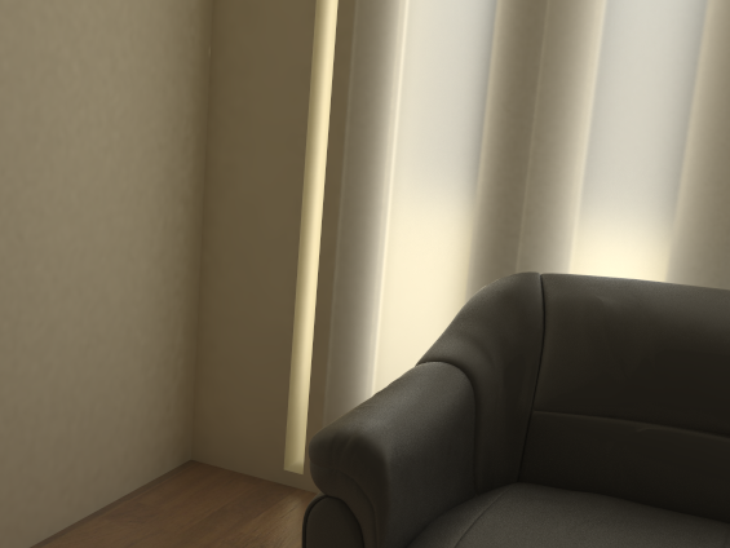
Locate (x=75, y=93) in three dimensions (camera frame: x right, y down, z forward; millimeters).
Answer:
(-746, -464, 2987)

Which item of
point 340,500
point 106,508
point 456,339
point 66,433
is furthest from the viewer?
point 106,508

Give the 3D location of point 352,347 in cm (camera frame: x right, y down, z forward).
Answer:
(-4, 22, 346)

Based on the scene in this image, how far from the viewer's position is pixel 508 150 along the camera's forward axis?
3.15 meters

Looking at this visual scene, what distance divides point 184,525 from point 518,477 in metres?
1.06

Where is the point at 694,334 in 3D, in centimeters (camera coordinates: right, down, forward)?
(76, 14, 264)

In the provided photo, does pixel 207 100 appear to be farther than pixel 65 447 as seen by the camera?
Yes

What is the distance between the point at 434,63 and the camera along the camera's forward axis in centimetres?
320

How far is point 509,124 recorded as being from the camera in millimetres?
3135

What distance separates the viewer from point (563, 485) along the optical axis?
276cm

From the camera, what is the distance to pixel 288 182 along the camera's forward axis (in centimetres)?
348

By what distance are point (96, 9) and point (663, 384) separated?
1717mm

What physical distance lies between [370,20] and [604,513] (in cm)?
155

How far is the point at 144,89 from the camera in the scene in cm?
325

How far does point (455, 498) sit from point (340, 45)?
139 centimetres

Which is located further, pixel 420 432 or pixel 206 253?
pixel 206 253

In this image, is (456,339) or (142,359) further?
(142,359)

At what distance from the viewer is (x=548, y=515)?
2.48 metres

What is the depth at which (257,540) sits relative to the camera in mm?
3259

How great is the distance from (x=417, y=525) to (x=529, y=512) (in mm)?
246

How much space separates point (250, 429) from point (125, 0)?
139cm

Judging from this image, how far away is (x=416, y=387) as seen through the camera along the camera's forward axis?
104 inches

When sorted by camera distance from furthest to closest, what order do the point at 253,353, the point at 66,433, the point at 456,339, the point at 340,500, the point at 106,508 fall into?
the point at 253,353 > the point at 106,508 > the point at 66,433 > the point at 456,339 > the point at 340,500
